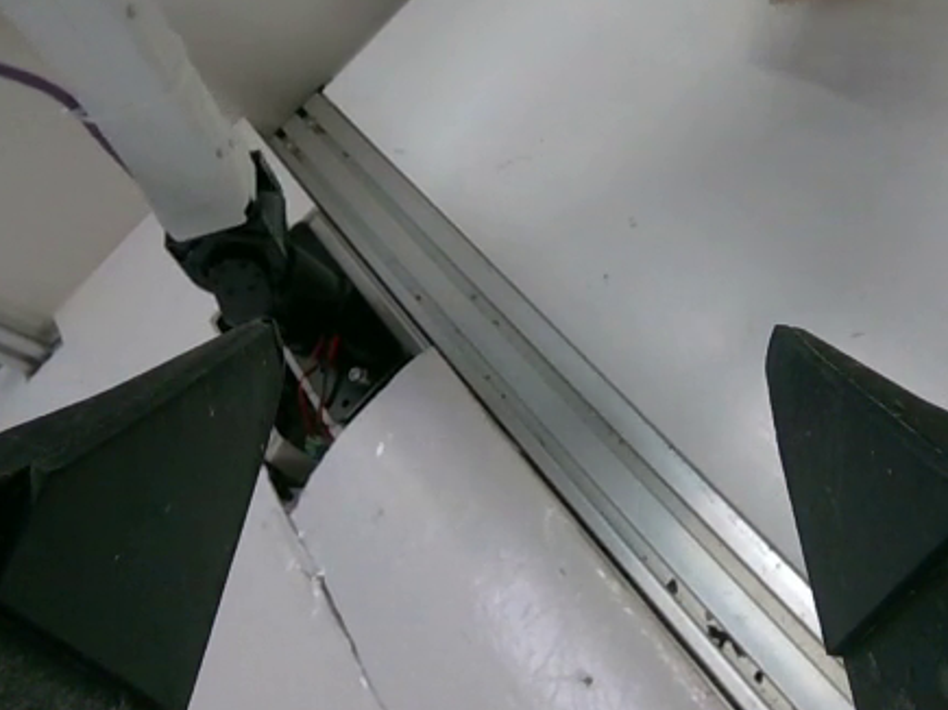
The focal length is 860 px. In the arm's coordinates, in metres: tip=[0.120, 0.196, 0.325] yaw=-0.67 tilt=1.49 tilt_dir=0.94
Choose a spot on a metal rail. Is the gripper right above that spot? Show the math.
Metal rail: at (715, 580)
Going straight down, the gripper lands at: (887, 634)
Gap right in the picture ≈ -0.077 m
Gap up in the picture ≈ 0.032 m
Picture right, in the arm's axes = (cos(yaw), sin(yaw)) = (cos(-0.67), sin(-0.67)) = (0.784, -0.621)
Picture up, in the arm's axes = (-sin(yaw), cos(yaw)) = (0.621, 0.784)
Move = gap right · picture right + gap up · picture up = -0.077 · (0.784, -0.621) + 0.032 · (0.621, 0.784) = (-0.040, 0.073) m
Goal = tip + move = (0.120, 0.196) + (-0.040, 0.073) = (0.080, 0.269) m
Distance to move = √((-0.040)² + 0.073²) = 0.083 m
Lined up (within 0.02 m)? 0.083 ≥ 0.02, so no
